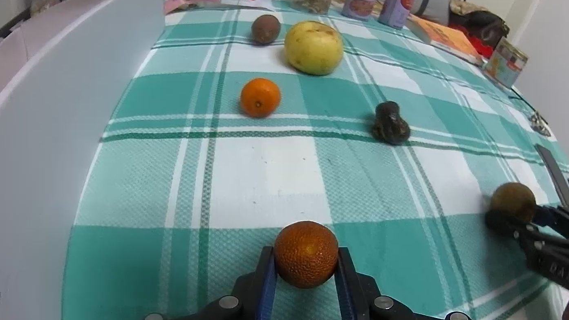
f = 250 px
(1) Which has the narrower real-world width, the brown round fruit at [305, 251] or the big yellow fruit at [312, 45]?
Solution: The brown round fruit.
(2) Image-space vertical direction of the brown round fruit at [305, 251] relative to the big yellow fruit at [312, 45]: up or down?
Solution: Down.
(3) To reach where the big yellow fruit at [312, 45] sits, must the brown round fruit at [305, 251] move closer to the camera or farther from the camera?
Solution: Farther.
